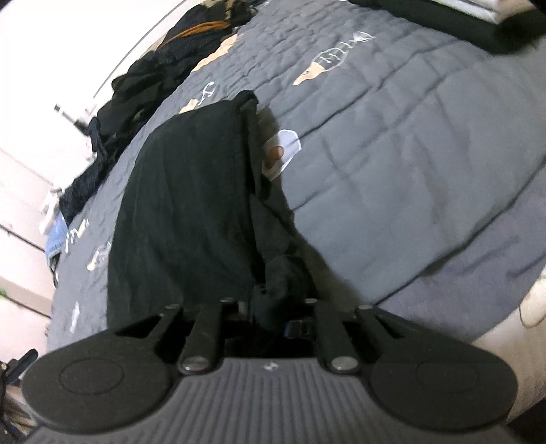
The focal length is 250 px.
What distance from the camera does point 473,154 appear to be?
0.129 m

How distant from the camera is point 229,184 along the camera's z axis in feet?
0.681

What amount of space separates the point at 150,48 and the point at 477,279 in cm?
169.5

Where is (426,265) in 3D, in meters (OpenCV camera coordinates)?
(0.095, 0.023, 0.133)

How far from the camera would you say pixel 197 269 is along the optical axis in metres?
0.176

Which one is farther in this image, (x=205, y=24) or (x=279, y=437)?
(x=205, y=24)

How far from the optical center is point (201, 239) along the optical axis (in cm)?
19.7

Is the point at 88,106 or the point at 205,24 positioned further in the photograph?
the point at 88,106

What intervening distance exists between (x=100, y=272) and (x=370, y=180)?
0.483m

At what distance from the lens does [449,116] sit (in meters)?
0.146

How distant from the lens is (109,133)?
0.706 metres

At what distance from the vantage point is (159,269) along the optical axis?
197mm

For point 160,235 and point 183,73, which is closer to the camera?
point 160,235

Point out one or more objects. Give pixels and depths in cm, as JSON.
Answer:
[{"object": "white label", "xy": [286, 150], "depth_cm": 24.4}, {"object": "quilt", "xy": [392, 153], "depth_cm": 16.9}]

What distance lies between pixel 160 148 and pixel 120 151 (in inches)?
24.52

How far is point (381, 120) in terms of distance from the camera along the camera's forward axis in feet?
0.611

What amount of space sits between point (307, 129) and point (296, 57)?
195mm

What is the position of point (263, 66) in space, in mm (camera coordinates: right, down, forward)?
(-12, -293, 390)
